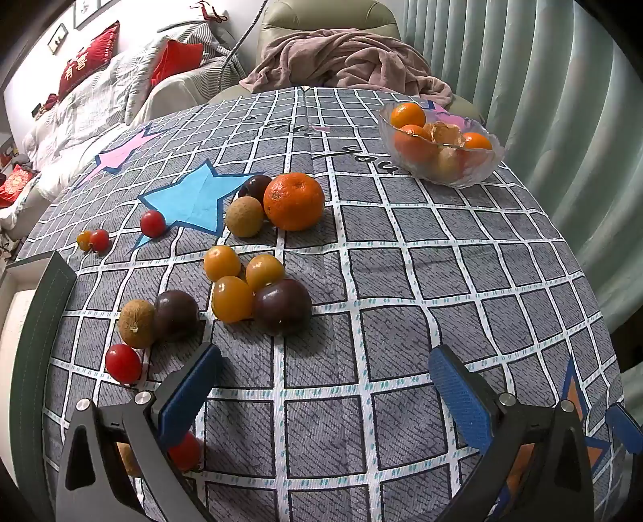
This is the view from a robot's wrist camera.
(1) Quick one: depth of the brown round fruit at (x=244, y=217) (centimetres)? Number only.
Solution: 14.5
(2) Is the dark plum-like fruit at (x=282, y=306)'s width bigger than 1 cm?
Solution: Yes.
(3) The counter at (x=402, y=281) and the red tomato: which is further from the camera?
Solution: counter
